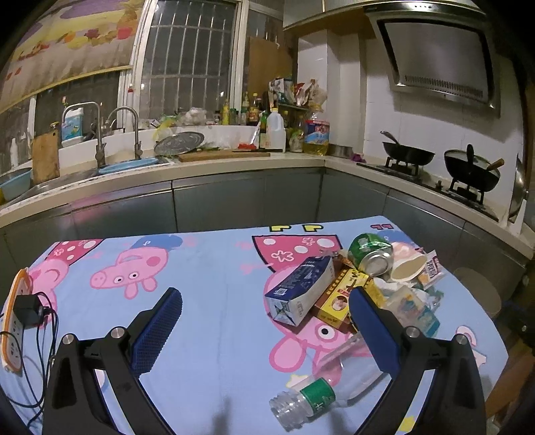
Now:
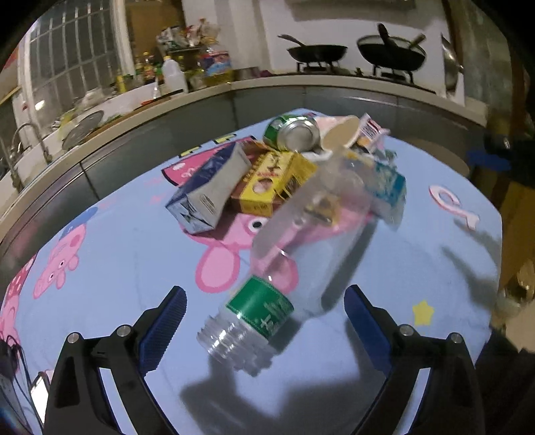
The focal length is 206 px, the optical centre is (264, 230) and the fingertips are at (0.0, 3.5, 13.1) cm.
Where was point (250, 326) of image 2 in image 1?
[310, 405]
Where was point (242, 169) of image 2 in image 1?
[328, 282]
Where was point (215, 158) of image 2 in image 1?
[313, 270]
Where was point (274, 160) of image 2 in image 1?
[353, 280]
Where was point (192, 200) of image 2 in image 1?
[291, 304]
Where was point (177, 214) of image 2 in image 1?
[270, 303]
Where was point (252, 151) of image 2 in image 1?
[338, 265]
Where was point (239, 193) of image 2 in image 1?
[321, 304]
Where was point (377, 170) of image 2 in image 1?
[423, 314]
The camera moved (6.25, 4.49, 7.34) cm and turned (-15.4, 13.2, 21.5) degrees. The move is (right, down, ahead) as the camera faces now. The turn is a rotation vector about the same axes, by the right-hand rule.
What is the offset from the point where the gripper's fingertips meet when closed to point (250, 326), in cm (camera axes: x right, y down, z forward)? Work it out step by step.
Same point in image 1: (310, 405)
Lens distortion: too large to triangulate
Estimated depth ≈ 10.6 cm
Right of the camera ≈ -0.8 cm
Down from the camera ≈ 5.4 cm
Offset = (right, down, depth) - fingertips = (-0.8, 5.4, 10.6) - (0.0, 3.5, 13.1) = (-0.8, 1.9, -2.5) cm
Between the fingers? maybe
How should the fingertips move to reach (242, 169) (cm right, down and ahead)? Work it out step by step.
Same point in image 1: (328, 282)
Lens distortion: too large to triangulate
Estimated depth ≈ 24.8 cm
Right of the camera ≈ -2.7 cm
Down from the camera ≈ -7.6 cm
Offset = (right, down, depth) - fingertips = (-2.7, -7.6, 24.8) - (0.0, 3.5, 13.1) = (-2.7, -11.1, 11.7) cm
Between the fingers? no
